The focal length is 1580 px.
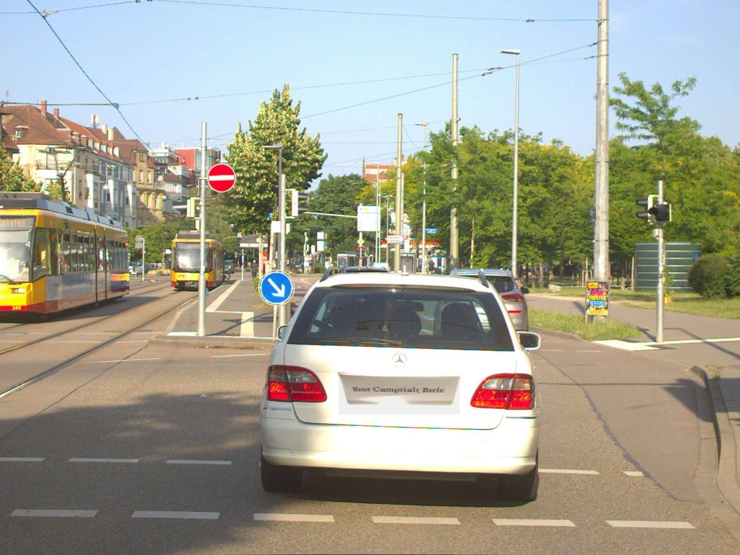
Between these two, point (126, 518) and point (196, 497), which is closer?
point (126, 518)

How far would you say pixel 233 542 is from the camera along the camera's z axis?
861 centimetres

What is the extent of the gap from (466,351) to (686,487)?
3097 millimetres

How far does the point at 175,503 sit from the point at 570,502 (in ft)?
8.68

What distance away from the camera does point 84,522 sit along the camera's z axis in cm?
907

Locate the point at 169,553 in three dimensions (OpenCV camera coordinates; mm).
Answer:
(-1034, 1417, 8184)

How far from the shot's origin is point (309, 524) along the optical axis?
930cm

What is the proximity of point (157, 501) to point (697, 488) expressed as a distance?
13.2 feet

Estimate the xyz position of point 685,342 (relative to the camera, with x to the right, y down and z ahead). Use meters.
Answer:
(6.70, 1.38, 33.76)

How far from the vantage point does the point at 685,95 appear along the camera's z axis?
60.1 m

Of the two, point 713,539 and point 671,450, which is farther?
point 671,450

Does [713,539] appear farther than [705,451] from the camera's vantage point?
No

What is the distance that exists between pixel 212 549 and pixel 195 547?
11cm

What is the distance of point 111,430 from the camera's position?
1412 centimetres

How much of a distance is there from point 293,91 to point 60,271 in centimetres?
976

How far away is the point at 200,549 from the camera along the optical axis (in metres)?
8.40

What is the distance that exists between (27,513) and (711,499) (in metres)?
4.65

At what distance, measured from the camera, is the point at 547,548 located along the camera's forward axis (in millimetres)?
8797

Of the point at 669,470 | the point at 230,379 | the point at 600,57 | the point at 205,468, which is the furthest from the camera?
the point at 600,57

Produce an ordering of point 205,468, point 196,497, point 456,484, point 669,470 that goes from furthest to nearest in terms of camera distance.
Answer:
point 669,470, point 205,468, point 196,497, point 456,484

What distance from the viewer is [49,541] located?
857cm

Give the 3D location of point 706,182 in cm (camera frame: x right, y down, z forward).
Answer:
(1271, -357, 5998)

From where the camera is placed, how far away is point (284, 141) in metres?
46.7
